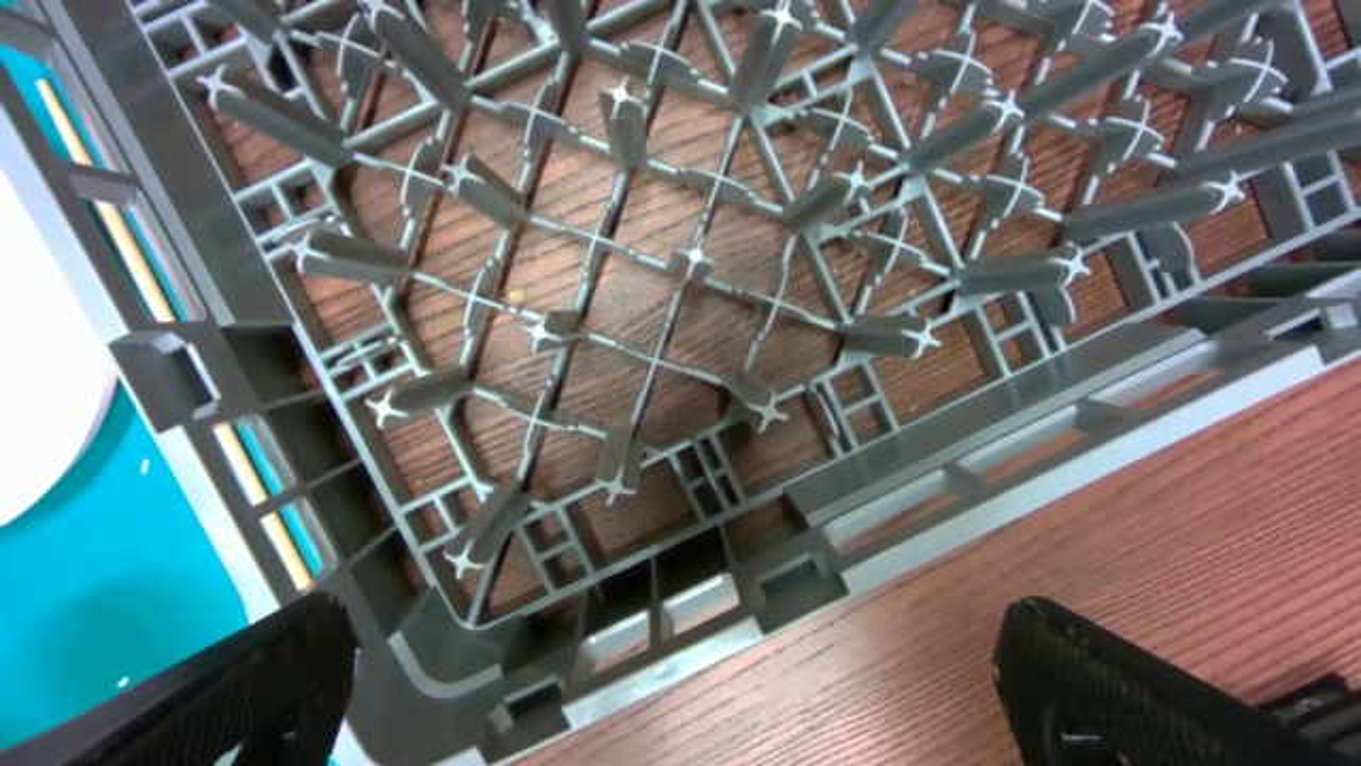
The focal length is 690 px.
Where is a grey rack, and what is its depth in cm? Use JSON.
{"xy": [490, 677], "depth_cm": 24.8}
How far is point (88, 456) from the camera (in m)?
0.29
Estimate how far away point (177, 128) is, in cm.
25.3
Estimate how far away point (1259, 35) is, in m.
0.29
